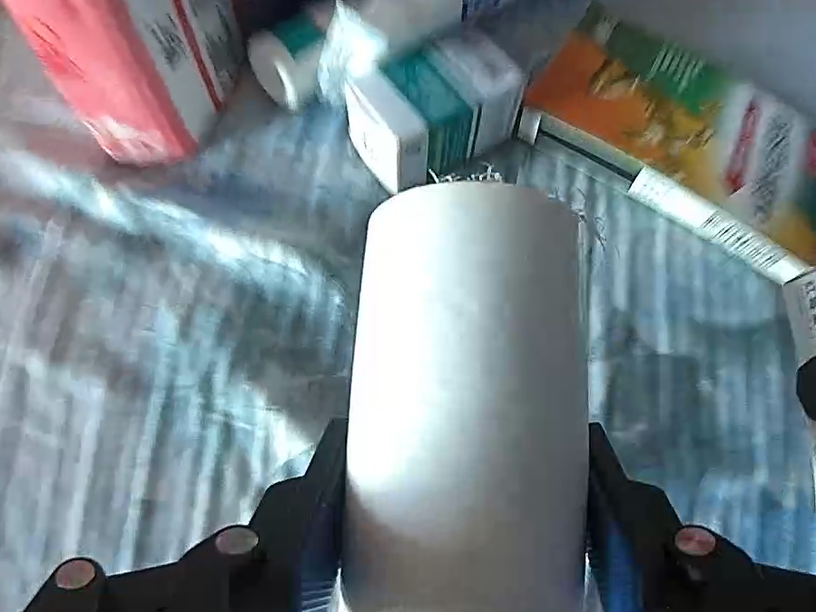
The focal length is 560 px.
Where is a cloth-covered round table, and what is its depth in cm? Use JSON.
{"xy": [6, 405], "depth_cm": 17.0}
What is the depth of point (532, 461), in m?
0.094
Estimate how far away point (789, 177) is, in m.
0.199
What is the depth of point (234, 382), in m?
0.183
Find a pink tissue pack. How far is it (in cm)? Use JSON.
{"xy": [126, 51], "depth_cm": 15.2}
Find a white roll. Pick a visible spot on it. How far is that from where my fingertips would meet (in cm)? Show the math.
Where the fingertips would meet: pixel (458, 431), depth ≈ 13.1 cm
White roll: pixel (466, 441), depth ≈ 9.4 cm
Forward = object depth − fingertip depth = 9.4 − 13.1 = -3.7 cm
Right of the fingertips ≈ 0.1 cm
Down from the fingertips ≈ -0.8 cm
Distance = √(forward² + right² + down²) = √((-3.7)² + 0.1² + (-0.8)²) = 3.8 cm
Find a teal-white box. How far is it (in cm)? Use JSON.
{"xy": [434, 114], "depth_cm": 18.6}
